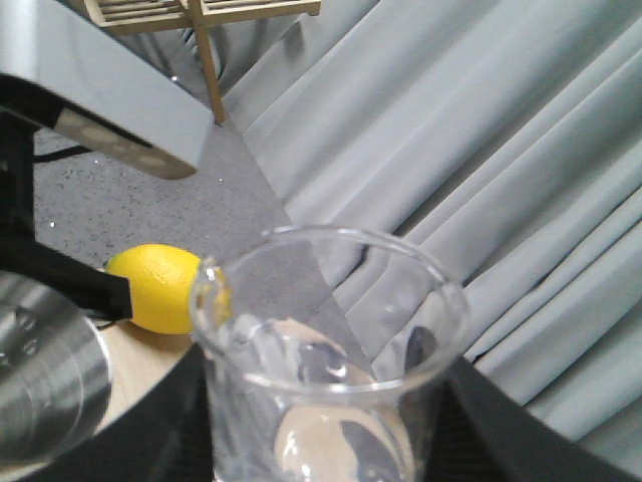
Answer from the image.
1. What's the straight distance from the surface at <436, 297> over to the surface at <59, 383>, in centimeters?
about 9.0 cm
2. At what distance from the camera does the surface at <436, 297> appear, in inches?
about 4.3 in
